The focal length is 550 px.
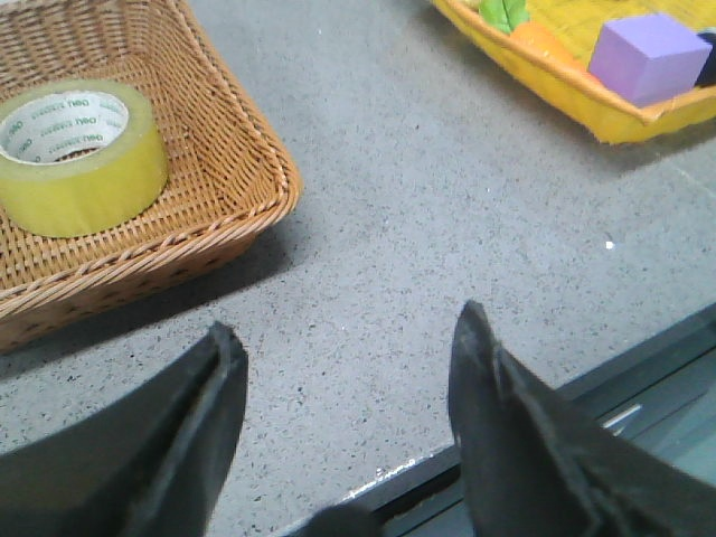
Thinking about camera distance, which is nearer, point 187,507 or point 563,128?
point 187,507

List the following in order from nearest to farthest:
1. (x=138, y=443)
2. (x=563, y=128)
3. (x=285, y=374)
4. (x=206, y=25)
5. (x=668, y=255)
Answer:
1. (x=138, y=443)
2. (x=285, y=374)
3. (x=668, y=255)
4. (x=563, y=128)
5. (x=206, y=25)

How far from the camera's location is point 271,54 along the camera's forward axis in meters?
0.56

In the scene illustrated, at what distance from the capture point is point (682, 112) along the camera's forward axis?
1.304 feet

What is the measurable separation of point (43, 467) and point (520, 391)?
0.224 feet

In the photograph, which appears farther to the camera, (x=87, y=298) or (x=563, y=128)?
(x=563, y=128)

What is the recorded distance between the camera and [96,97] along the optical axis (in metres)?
0.39

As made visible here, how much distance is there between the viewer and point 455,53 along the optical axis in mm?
555

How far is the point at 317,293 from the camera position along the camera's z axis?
35.1 centimetres

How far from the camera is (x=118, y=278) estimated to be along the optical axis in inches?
10.98

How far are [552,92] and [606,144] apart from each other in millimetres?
65

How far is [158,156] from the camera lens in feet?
1.24

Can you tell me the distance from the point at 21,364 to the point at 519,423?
0.32 meters

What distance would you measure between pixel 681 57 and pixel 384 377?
0.34m

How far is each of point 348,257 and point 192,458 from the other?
0.945 ft

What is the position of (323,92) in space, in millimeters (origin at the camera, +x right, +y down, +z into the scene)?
(-32, -141, 510)

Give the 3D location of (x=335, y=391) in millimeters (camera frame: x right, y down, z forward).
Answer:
(-13, 82, 306)

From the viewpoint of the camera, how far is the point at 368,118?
483mm

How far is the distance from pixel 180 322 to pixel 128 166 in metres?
0.10

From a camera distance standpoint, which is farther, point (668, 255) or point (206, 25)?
point (206, 25)

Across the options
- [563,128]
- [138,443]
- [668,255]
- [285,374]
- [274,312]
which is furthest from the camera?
[563,128]

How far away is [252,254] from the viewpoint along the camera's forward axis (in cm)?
37.3

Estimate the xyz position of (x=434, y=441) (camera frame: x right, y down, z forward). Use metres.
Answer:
(0.039, 0.103, 0.287)
